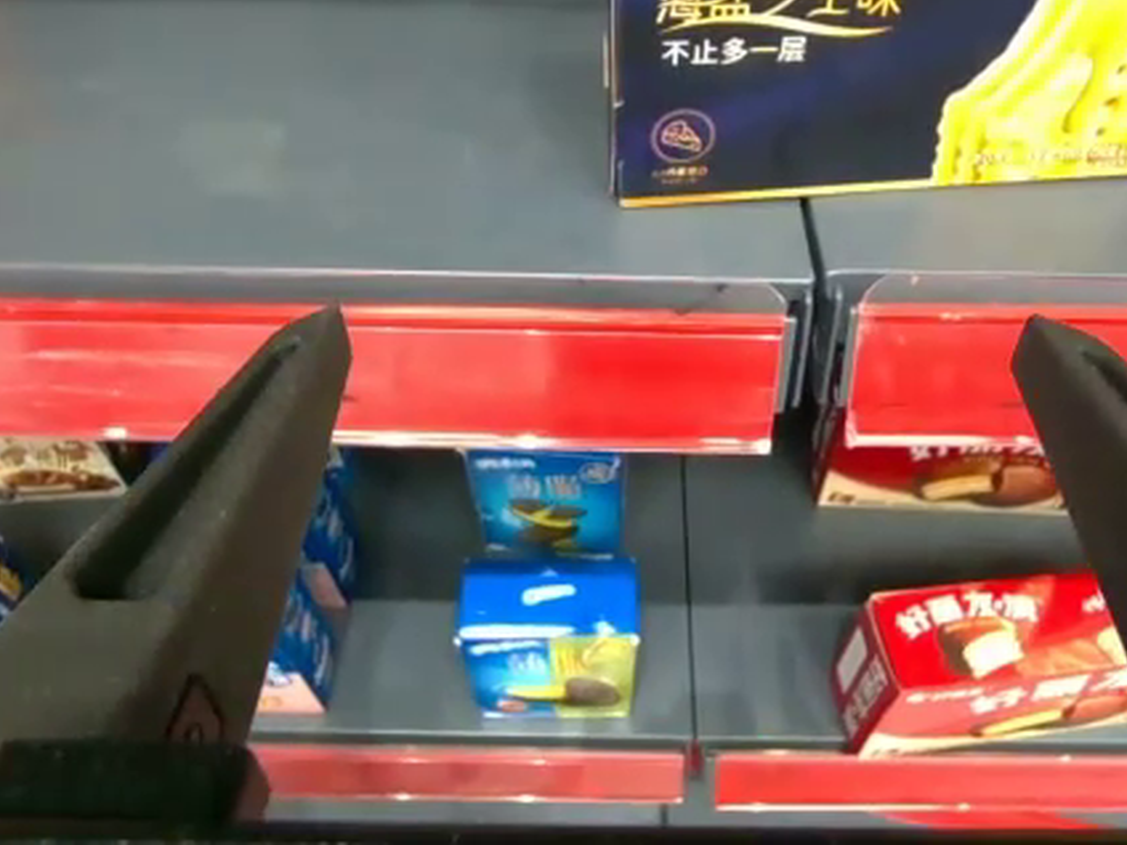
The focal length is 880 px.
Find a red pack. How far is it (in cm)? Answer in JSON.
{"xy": [976, 660], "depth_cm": 46.6}
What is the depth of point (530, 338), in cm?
22.7
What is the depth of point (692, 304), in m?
0.23
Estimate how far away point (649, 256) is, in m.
0.24
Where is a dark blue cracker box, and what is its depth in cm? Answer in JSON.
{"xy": [551, 609], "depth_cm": 46.0}
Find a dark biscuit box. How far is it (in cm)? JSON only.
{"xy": [881, 35], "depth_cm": 21.5}
